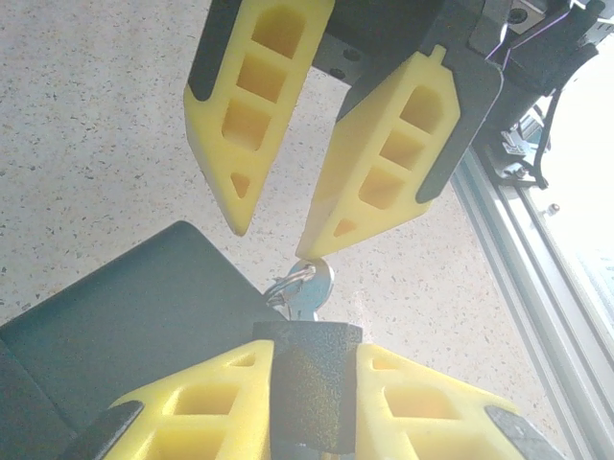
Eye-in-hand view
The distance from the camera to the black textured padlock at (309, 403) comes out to 8 cm.
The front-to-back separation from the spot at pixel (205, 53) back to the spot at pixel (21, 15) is 25 cm.
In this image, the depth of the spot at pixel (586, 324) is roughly 33 cm.
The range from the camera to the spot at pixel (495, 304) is 31 cm.
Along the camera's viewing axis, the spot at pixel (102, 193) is 26 cm out.
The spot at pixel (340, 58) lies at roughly 14 cm from the camera.
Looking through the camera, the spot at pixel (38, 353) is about 10 cm away.
